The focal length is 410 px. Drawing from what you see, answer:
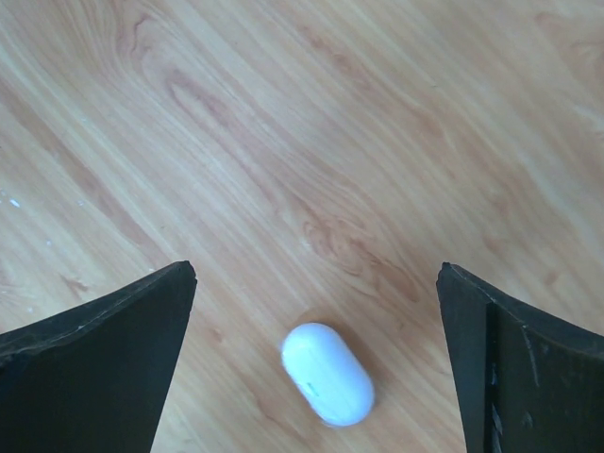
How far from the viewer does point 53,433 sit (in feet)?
0.258

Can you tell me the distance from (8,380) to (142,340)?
1.76 inches

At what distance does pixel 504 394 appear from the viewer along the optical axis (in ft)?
0.286

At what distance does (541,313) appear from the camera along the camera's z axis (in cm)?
8.9

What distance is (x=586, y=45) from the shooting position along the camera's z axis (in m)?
0.206

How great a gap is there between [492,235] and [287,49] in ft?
0.540

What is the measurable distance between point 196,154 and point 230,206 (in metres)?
0.040

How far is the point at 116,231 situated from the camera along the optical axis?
0.286 meters

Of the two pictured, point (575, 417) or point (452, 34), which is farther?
point (452, 34)

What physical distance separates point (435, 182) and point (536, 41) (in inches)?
3.67

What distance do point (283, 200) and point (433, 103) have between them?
0.349 ft

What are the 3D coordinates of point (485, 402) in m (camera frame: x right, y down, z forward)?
(0.046, 0.044, 0.098)

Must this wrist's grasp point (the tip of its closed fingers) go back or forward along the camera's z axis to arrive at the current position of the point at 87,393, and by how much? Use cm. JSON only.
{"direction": "back", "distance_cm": 6.1}

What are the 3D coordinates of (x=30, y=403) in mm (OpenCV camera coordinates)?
(-47, 31, 73)

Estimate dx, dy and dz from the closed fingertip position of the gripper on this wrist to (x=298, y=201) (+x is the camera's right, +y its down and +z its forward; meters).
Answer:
(-0.005, -0.033, 0.104)

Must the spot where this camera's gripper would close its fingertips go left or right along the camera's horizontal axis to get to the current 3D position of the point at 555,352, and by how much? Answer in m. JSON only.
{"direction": "right", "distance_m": 0.040}

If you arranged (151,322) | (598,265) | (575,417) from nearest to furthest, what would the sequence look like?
(575,417) → (151,322) → (598,265)

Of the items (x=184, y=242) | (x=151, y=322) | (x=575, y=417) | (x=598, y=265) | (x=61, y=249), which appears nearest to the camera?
(x=575, y=417)

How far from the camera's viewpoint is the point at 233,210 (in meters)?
0.265

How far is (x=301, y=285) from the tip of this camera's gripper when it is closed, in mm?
112

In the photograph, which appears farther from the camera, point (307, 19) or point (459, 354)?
point (307, 19)

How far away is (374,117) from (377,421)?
0.192 metres

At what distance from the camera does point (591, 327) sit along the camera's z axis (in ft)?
0.727

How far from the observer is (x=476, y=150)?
0.226 metres

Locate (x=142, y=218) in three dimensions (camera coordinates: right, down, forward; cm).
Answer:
(-10.8, -0.5, 28.1)

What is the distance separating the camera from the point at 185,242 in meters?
0.275

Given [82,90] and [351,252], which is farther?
[82,90]
